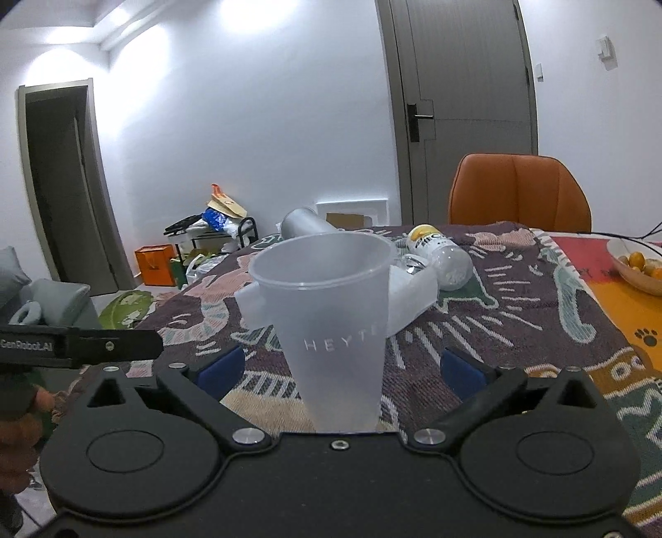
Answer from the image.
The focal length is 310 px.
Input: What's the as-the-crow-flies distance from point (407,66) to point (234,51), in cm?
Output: 114.6 centimetres
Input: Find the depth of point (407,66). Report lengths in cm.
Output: 149.2 centimetres
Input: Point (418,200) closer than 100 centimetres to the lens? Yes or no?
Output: no
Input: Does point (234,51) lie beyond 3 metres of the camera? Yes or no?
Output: no
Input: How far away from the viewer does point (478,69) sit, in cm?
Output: 139.9 centimetres
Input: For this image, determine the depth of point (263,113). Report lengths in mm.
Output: 1780 millimetres
